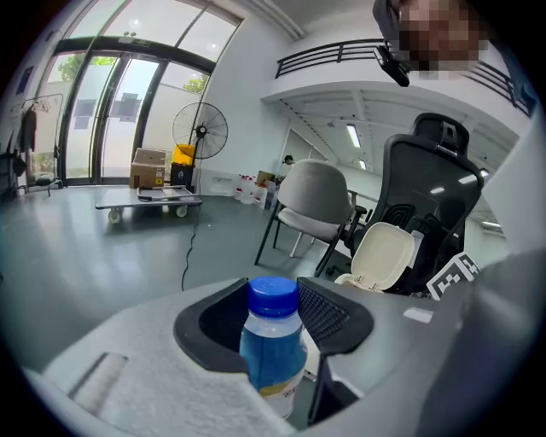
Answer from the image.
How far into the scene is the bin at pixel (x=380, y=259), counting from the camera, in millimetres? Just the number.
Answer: 373
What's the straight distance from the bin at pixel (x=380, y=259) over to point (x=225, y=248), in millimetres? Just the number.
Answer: 1045
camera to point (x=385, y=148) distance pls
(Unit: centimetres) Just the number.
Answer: 43.3
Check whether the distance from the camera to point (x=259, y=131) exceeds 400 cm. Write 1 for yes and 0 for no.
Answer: 0
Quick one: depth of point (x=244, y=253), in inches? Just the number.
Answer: 41.8
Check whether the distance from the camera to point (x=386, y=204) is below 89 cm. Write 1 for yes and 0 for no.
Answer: 1
